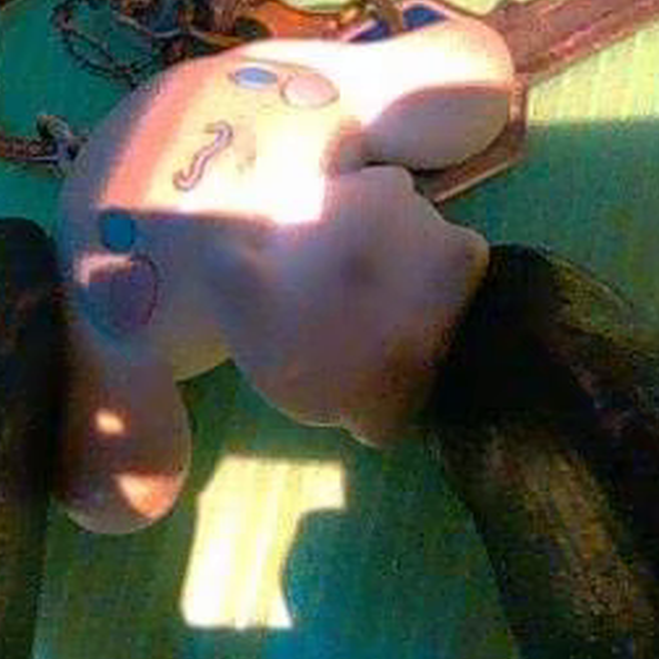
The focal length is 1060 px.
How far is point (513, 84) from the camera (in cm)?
10.0
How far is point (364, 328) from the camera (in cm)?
8.8
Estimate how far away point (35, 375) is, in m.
0.084
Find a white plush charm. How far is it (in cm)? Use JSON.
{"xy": [244, 220], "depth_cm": 8.8}
